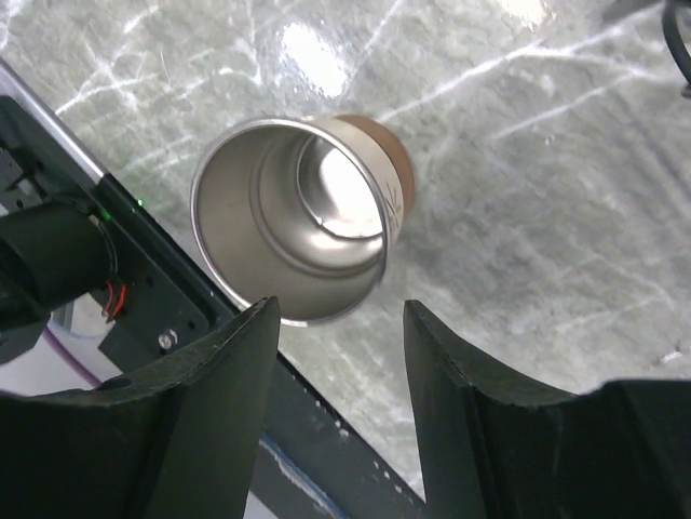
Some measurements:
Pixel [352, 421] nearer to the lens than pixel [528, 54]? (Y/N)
N

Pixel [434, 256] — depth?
Its depth is about 22.7 cm.

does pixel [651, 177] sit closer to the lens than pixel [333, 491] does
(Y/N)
Y

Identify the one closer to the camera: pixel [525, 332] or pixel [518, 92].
Pixel [518, 92] is closest.

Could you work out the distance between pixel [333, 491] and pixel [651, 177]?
About 29.1 cm apart.

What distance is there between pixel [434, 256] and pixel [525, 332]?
About 6.4 cm, straight-line.

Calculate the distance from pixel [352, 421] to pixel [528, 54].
Around 24.0 cm, point to point.

